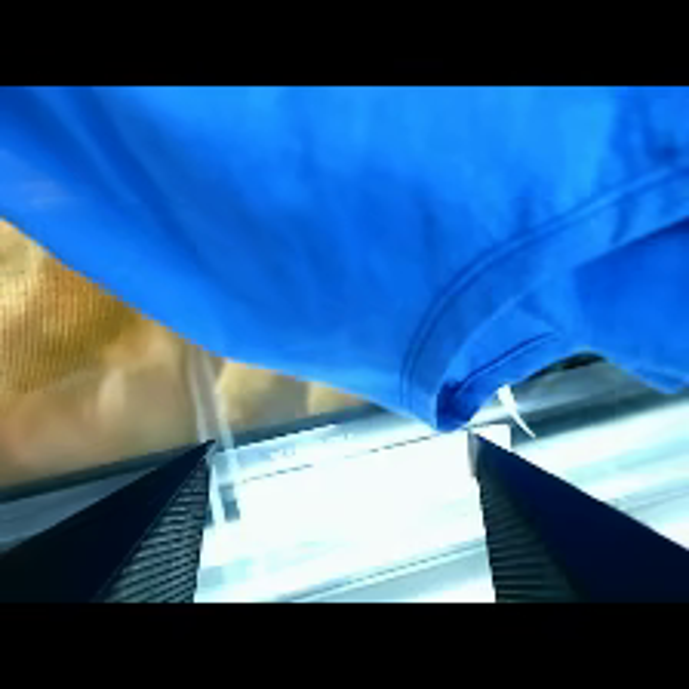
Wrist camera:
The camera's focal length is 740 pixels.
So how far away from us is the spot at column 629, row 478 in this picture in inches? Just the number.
10.9
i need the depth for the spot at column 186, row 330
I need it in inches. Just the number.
8.3
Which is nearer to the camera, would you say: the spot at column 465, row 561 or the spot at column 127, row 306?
spot at column 127, row 306
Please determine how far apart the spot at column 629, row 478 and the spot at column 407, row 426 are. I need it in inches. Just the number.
3.8
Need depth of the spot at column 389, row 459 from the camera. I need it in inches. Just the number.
9.7
